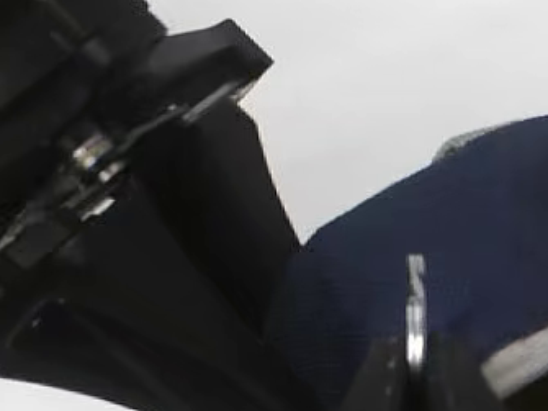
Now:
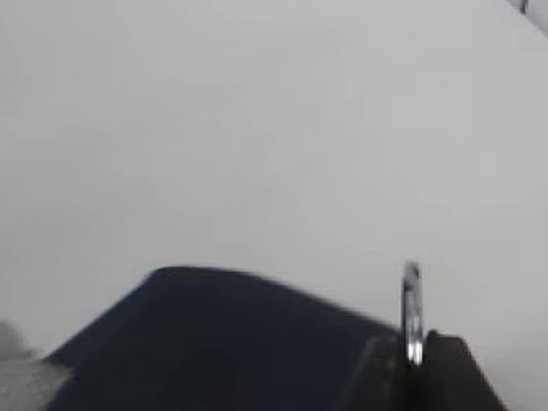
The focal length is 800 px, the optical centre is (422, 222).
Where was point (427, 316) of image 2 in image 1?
out of view
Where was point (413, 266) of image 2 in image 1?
out of view
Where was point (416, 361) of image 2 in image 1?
on the gripper
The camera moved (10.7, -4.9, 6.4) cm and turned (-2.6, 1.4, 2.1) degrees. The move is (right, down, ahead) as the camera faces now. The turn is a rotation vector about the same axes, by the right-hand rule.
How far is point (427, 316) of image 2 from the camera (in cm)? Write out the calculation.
Match in image 1: out of view, so can't triangulate
Estimated depth: about 40.9 cm
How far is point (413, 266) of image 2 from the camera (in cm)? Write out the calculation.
Match in image 1: out of view, so can't triangulate
Estimated depth: about 41.3 cm
